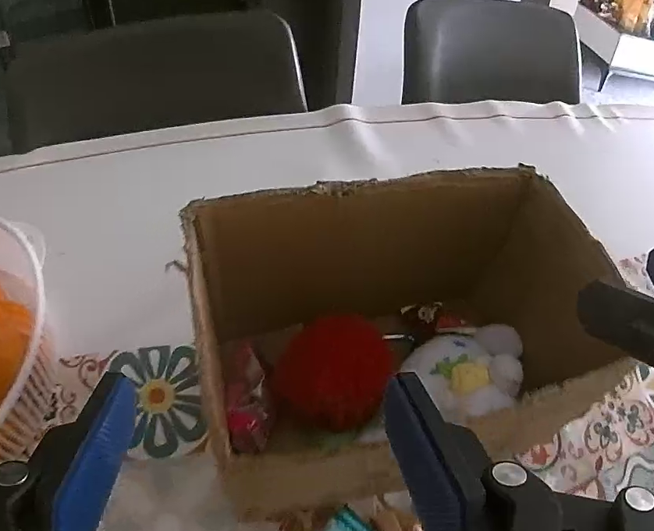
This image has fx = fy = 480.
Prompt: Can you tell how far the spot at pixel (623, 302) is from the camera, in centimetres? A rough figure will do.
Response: Roughly 13 cm

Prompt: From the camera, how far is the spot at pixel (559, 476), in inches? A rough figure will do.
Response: Roughly 13 in

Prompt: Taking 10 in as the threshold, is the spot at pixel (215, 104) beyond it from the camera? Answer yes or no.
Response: Yes

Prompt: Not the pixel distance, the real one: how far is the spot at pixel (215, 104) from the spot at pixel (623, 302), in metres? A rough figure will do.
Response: Roughly 0.52 m

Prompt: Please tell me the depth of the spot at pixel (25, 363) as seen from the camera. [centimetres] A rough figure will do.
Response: Roughly 26 cm

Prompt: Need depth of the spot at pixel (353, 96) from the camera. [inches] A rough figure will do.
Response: Roughly 61 in

